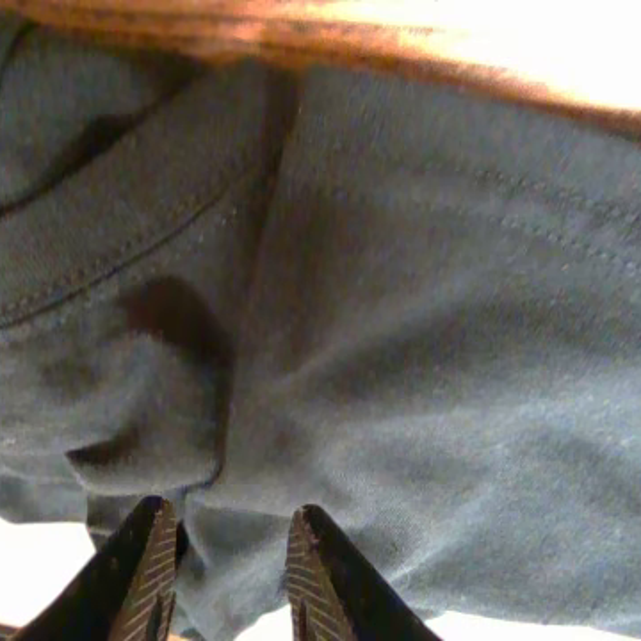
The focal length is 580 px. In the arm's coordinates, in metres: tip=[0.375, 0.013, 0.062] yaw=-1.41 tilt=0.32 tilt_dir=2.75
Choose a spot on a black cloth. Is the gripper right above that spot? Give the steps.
Black cloth: at (262, 291)
Where the gripper would land: (273, 313)
Gap right in the picture ≈ -0.003 m
Gap up in the picture ≈ 0.005 m
Picture right, in the arm's axes = (cos(yaw), sin(yaw)) = (cos(-1.41), sin(-1.41)) = (0.160, -0.987)
Picture up, in the arm's axes = (-sin(yaw), cos(yaw)) = (0.987, 0.160)
Move = gap right × picture right + gap up × picture up = -0.003 × (0.160, -0.987) + 0.005 × (0.987, 0.160) = (0.004, 0.004) m
New position = tip + move = (0.375, 0.013) + (0.004, 0.004) = (0.379, 0.017) m
Length of the move = √(0.004² + 0.004²) = 0.006 m
Lined up (within 0.02 m)? 0.006 < 0.02, so yes
